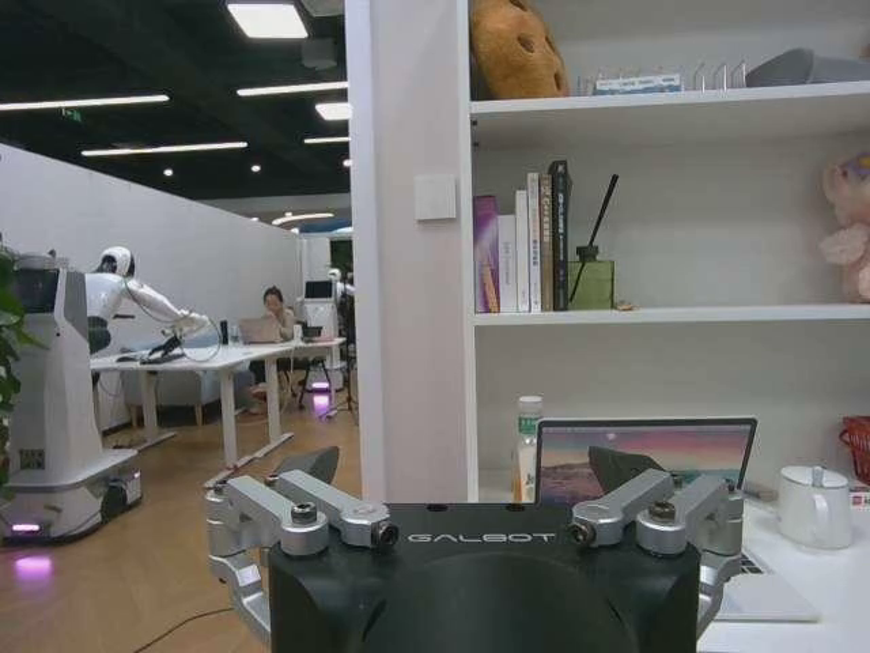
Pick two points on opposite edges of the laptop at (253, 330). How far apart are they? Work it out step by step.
True size ≈ 35.3 cm
Opposite edges: (239, 330), (279, 330)
Apparent size = 279 - 239 = 40 px
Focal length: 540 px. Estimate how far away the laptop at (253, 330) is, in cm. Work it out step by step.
Distance = focal length · true size / apparent size = 540 · 35.3 / 40 = 476.6 cm
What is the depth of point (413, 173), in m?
1.13
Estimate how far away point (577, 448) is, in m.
0.76
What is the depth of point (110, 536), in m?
2.54
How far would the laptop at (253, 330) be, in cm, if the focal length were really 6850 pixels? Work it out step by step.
Distance = focal length · true size / apparent size = 6850 · 35.3 / 40 = 6045.1 cm
